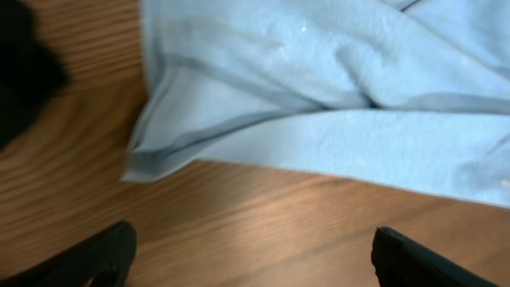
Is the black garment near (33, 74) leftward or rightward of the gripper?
left
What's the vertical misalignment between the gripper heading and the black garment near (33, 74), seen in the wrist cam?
up: 1.7 in
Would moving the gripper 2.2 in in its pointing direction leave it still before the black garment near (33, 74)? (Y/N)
Y
